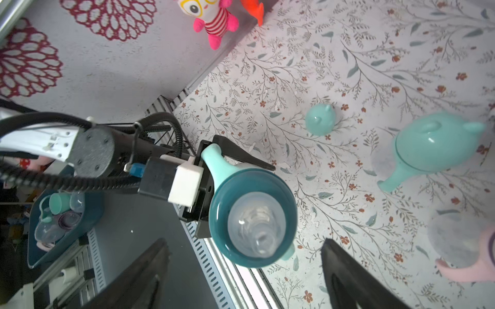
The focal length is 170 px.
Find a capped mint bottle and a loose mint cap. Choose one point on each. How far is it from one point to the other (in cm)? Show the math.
Capped mint bottle: at (434, 149), depth ≈ 20.6 cm
Loose mint cap: at (320, 119), depth ≈ 38.4 cm
Offset across the image ≈ 8.8 cm
Depth offset = 38.4 - 20.6 = 17.8 cm
Straight-line distance = √(offset across the image² + depth offset²) = √(8.8² + 17.8²) = 19.9 cm
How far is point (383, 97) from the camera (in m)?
0.39
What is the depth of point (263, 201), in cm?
11.5
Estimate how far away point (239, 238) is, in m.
0.11
